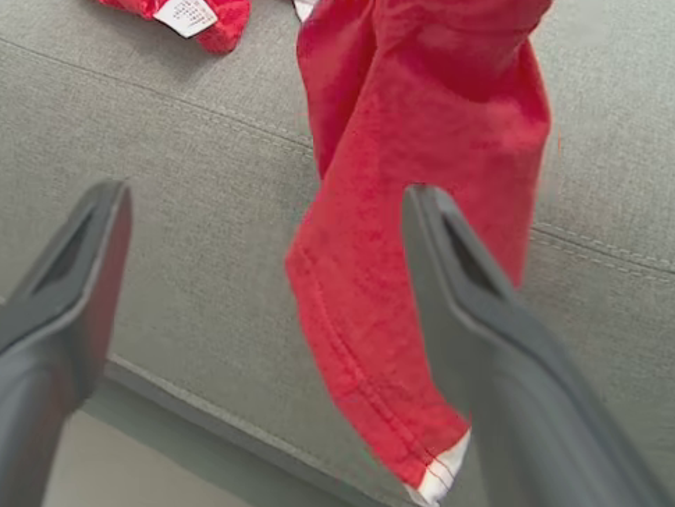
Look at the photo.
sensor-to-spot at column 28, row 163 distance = 0.435 meters.
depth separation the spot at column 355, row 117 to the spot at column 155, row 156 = 0.129 meters.
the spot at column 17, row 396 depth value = 0.073 meters.
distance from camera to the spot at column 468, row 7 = 0.240 meters.
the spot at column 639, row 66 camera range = 0.446 meters.
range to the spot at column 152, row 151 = 0.404 meters.
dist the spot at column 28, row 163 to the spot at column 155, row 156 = 0.102 meters.
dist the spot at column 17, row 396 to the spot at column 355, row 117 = 0.219 meters.
